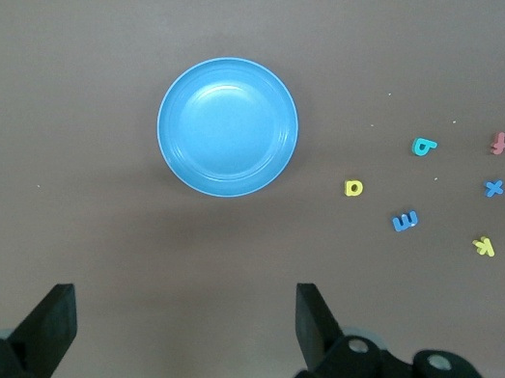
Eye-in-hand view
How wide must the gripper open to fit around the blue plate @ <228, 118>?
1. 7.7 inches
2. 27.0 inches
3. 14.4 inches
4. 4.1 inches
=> 1.
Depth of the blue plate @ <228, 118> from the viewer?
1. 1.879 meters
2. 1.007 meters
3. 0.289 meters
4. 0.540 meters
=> 4.
